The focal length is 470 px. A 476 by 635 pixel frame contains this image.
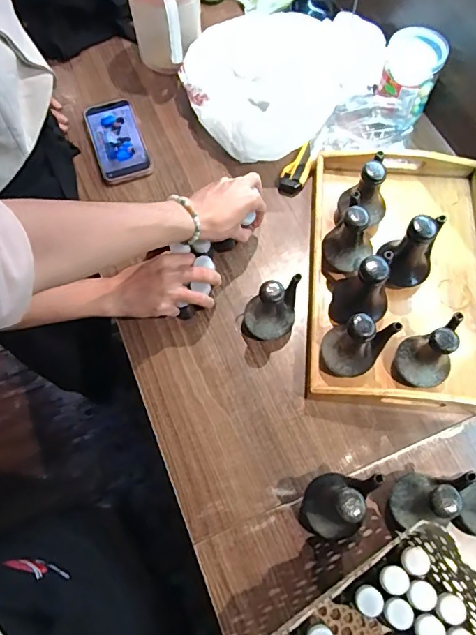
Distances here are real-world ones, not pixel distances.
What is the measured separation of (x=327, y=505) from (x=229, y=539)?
4.89 inches

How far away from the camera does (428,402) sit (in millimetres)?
565

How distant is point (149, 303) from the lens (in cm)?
58.3

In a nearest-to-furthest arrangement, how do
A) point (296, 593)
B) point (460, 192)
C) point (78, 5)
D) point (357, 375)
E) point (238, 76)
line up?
point (296, 593) < point (357, 375) < point (460, 192) < point (238, 76) < point (78, 5)

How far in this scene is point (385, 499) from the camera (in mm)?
546

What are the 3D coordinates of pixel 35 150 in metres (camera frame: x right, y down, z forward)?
(-0.268, -0.221, 0.621)

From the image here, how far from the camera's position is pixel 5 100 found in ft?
1.71

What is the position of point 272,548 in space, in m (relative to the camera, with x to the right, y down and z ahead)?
(0.039, 0.262, 0.532)

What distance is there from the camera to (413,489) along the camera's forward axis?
514 millimetres

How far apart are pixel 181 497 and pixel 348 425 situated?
0.22 meters

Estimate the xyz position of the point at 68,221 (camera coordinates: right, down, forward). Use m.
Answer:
(-0.152, -0.086, 0.420)

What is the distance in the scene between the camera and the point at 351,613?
19.74 inches

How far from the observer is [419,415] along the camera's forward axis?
59.5cm

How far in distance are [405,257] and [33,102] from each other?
1.683 ft

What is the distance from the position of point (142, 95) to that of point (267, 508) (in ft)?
2.27

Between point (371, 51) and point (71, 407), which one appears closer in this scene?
point (371, 51)

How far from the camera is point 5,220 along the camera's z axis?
13.80 inches

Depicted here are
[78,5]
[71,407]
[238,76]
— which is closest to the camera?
[238,76]

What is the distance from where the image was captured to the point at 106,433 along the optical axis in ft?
4.61

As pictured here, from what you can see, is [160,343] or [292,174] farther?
[292,174]

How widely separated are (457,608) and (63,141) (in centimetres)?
73.1

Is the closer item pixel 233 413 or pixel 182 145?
pixel 233 413

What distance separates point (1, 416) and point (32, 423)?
3.91 inches
